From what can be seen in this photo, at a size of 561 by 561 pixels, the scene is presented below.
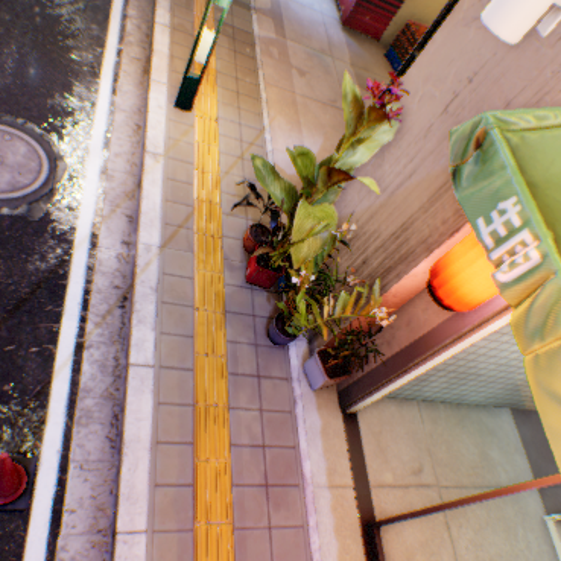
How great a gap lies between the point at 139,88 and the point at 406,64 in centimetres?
363

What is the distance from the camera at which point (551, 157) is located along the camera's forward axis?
2531mm

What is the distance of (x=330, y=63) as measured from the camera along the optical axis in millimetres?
9060

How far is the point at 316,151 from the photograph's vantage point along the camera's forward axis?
7.39 m

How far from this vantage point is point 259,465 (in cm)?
438

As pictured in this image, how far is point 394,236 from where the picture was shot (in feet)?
14.0

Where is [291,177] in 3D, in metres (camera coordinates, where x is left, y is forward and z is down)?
(-0.14, 6.79, -1.43)

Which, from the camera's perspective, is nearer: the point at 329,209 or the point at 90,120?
the point at 329,209

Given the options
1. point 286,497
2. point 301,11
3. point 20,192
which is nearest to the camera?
point 286,497

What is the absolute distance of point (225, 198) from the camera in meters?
6.01

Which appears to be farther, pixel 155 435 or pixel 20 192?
pixel 20 192

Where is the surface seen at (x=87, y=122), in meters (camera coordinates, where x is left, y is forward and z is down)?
(2.38, 5.97, -1.93)

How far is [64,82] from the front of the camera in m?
6.16

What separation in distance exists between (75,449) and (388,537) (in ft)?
9.75

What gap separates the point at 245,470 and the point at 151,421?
946mm

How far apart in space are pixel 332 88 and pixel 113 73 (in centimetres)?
375

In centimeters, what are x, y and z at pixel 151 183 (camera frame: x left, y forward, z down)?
(150, 561, -112)

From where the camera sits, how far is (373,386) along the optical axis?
4.63m

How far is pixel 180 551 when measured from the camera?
3.73 m

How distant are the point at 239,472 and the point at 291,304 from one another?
5.31 ft

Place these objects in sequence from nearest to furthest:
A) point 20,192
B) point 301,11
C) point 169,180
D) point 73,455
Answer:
point 73,455 → point 20,192 → point 169,180 → point 301,11

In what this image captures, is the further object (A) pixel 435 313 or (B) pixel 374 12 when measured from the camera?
(B) pixel 374 12

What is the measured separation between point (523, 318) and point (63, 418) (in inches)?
143
